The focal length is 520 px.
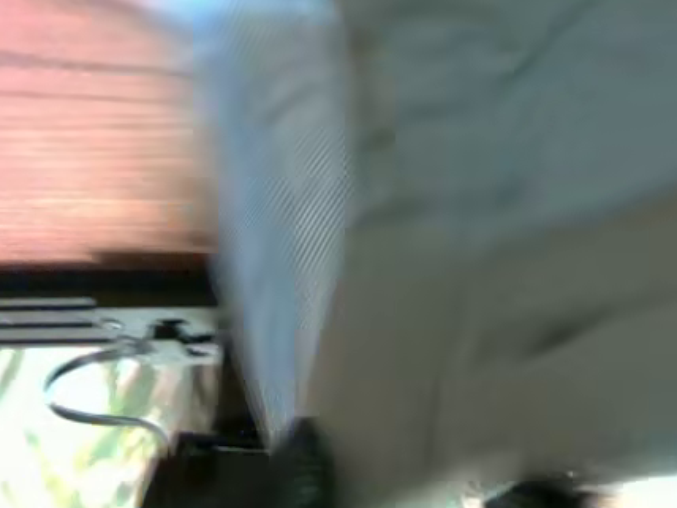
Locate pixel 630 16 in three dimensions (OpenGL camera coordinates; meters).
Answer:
(0.102, 0.083, -0.168)

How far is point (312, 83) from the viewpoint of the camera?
203mm

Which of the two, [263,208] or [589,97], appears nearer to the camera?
[589,97]

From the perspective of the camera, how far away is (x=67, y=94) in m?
0.21

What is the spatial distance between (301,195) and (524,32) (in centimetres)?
11.3

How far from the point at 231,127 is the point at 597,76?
147 mm

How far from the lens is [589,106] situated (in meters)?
0.19

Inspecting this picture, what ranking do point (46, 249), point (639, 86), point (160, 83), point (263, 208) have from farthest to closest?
1. point (46, 249)
2. point (263, 208)
3. point (160, 83)
4. point (639, 86)

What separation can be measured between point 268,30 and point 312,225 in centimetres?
8.2

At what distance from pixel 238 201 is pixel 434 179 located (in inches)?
3.67

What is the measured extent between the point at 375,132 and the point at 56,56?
122 mm

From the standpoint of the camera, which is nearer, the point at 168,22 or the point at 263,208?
the point at 168,22

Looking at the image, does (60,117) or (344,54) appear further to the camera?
(60,117)

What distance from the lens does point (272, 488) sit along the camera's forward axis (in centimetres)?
6.9

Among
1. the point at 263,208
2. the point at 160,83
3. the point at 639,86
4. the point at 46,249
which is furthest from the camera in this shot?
the point at 46,249

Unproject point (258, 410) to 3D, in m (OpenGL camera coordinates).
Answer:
(-0.041, -0.082, -0.275)

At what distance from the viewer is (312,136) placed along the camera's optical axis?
220 millimetres

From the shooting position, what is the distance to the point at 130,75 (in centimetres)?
20.6

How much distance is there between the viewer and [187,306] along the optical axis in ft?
0.95

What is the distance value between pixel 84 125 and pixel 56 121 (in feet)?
0.04

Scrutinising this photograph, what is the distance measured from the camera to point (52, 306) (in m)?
0.30

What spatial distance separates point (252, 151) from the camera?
9.00 inches

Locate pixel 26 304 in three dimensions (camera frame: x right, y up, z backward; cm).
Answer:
(-17.2, -2.8, -30.5)
